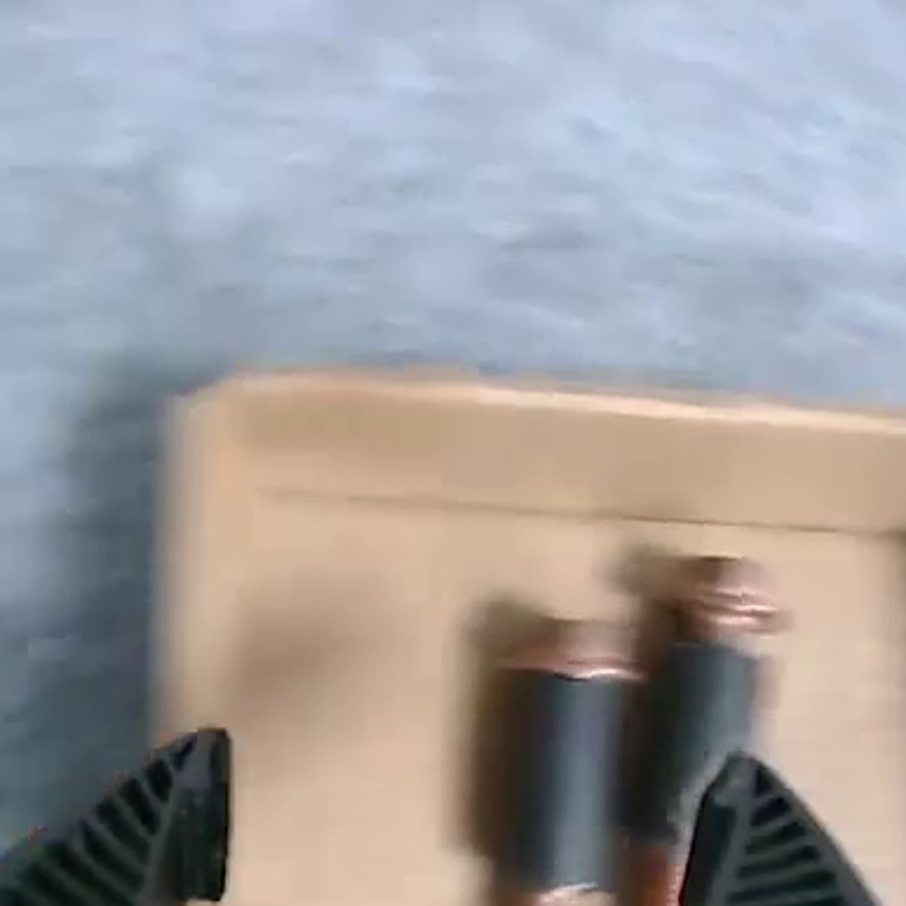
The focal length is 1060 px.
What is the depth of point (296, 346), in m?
0.20
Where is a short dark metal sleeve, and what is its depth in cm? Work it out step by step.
Location: (564, 714)
Edge pixels: (563, 886), (569, 677)
Apparent span = sqrt((569 - 563)^2 + (886 - 677)^2) = 209 px
Real span: about 3.3 cm
Depth = focal length * real span / apparent span = 1060 * 3.3 / 209 = 16.7 cm
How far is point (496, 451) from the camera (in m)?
0.17
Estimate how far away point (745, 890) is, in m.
0.10
